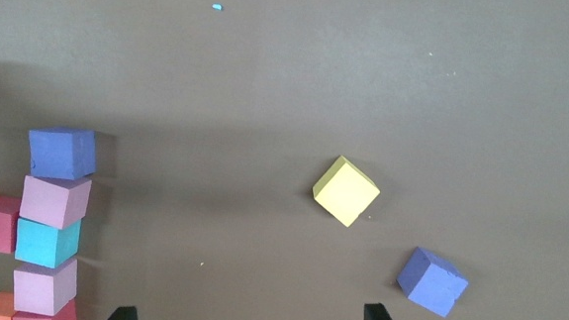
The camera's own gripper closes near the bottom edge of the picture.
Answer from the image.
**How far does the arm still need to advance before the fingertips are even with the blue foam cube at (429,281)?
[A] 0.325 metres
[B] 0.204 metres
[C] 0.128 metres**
A

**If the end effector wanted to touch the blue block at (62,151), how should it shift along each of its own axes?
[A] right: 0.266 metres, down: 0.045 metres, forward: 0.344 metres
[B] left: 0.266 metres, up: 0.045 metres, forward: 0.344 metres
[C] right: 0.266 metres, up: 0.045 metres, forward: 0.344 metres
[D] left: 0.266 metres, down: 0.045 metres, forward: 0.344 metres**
B

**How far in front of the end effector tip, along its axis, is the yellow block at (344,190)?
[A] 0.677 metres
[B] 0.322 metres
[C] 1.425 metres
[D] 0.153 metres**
B

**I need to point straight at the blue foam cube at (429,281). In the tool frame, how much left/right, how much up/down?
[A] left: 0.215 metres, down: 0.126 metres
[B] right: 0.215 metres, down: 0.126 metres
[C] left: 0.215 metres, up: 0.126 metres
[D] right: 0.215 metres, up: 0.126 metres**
B

